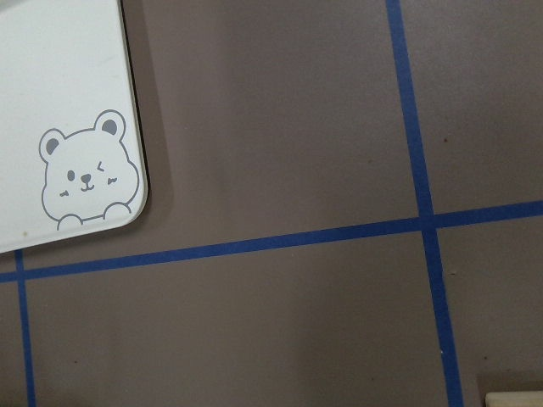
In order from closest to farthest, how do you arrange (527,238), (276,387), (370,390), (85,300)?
(527,238)
(370,390)
(276,387)
(85,300)

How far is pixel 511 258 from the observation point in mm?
268

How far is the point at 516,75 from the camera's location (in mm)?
271

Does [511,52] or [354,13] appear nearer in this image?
[511,52]

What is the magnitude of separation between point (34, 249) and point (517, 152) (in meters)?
0.439

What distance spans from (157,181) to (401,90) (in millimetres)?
221

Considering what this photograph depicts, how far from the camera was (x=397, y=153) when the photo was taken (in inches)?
11.54

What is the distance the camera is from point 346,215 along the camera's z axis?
11.95 inches

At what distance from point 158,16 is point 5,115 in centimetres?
20.3

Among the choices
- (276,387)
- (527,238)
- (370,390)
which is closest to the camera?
(527,238)

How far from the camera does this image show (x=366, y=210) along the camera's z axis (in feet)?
0.980

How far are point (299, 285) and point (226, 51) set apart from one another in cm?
20.8

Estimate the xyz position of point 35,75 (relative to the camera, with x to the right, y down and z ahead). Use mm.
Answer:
(-246, -132, 405)

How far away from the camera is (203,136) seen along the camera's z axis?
1.129ft

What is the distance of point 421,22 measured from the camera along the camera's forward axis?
0.956 feet

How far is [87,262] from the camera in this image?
37.8cm

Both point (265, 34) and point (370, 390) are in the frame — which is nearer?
point (370, 390)

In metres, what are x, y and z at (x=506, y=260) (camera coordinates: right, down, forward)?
(0.160, 0.040, 0.269)

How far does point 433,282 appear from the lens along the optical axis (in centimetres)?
28.3

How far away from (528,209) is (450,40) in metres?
0.131

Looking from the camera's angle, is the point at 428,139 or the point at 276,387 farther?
the point at 276,387

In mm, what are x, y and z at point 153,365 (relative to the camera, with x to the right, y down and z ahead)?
(-107, 147, 352)

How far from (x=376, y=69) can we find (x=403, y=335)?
0.200 m
